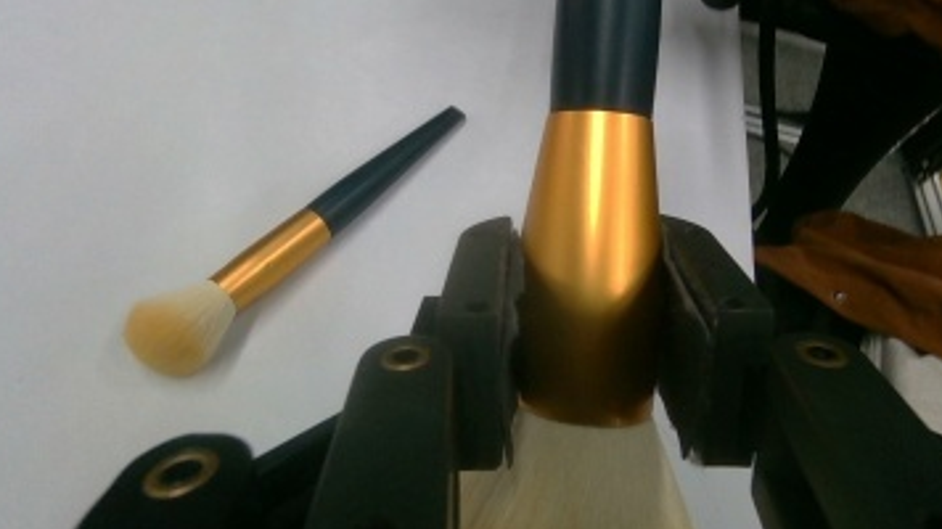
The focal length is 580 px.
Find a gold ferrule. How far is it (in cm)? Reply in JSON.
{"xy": [260, 268], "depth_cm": 21.4}
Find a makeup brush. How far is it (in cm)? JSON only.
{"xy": [178, 326], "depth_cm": 19.1}
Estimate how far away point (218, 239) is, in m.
0.24
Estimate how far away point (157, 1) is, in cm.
30.2
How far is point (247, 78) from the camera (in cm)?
28.6
